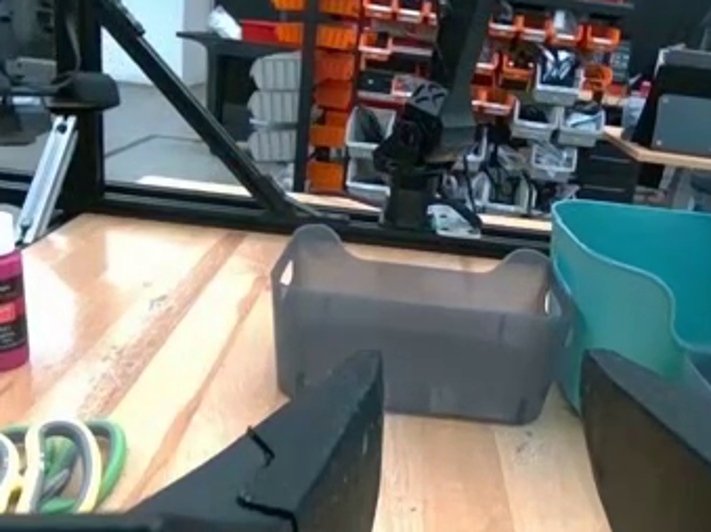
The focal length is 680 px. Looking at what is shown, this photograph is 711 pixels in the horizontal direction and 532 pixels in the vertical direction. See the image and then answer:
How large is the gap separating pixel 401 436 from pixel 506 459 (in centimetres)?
6.5

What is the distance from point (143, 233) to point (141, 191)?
0.095 metres

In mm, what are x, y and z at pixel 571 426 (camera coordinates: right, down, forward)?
(146, 108, 444)

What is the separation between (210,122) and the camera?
72.6cm

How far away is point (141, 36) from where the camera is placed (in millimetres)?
702

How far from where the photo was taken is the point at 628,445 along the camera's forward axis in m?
0.084

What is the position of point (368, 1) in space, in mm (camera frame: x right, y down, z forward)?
(49, -954, 2416)

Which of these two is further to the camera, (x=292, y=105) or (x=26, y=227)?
(x=292, y=105)

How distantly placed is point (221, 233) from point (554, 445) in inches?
17.71

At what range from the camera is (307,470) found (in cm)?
6.6

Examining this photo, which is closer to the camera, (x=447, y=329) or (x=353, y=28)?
(x=447, y=329)

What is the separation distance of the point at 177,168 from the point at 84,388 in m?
3.538

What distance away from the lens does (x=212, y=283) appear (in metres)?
0.618

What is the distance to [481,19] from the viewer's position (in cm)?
65.3

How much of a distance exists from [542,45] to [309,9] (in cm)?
95.1

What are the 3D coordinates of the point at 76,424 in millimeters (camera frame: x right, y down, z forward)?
(-145, 83, 367)

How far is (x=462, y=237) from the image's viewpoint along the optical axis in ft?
2.432

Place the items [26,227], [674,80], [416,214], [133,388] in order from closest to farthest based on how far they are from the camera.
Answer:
[133,388] < [26,227] < [416,214] < [674,80]

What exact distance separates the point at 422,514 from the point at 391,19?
87.49 inches

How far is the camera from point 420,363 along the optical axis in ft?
1.395

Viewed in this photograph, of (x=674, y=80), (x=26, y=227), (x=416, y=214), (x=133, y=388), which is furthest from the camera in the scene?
(x=674, y=80)

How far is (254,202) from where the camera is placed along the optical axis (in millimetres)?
788

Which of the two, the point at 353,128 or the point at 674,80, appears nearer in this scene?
the point at 674,80
